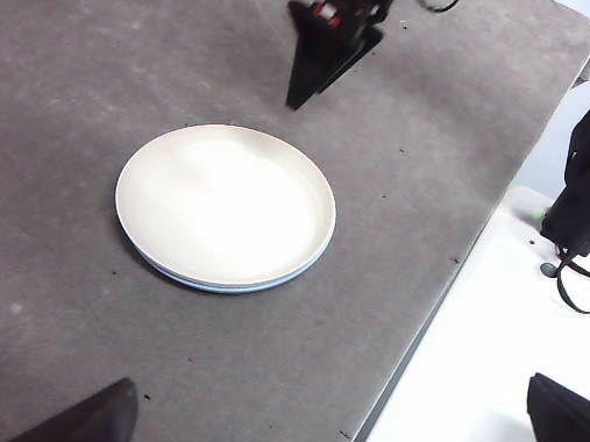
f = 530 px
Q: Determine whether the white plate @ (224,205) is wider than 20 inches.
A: No.
